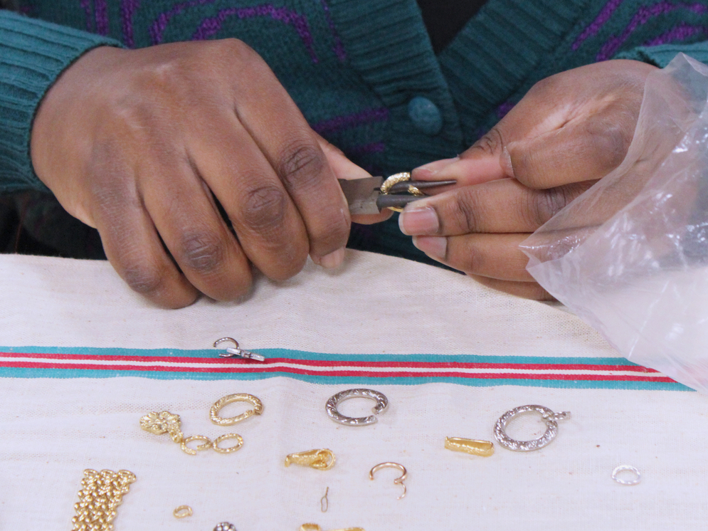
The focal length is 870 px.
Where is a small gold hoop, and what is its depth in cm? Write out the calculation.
Pixel: (240, 416)
Endpoints: (210, 415), (261, 403)
Size in pixels = √((261 - 210)² + (415 - 403)²) = 52 px
True size ≈ 1.8 cm
Distance from the camera = focal length · true size / size in pixels = 870 · 1.8 / 52 = 30.1 cm
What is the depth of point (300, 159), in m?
0.322
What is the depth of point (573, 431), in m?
0.285
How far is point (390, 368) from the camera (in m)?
0.314
